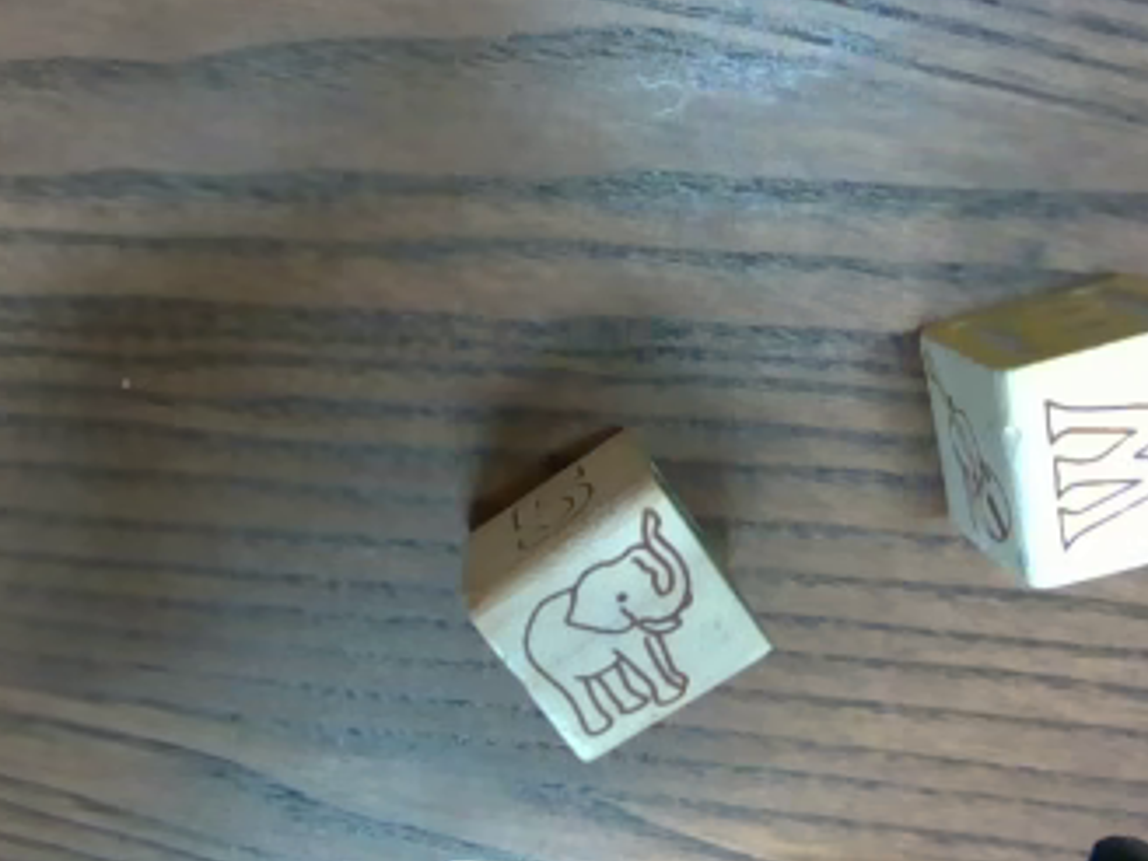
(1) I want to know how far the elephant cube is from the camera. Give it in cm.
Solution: 14.8 cm
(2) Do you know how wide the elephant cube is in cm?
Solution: 3.0 cm
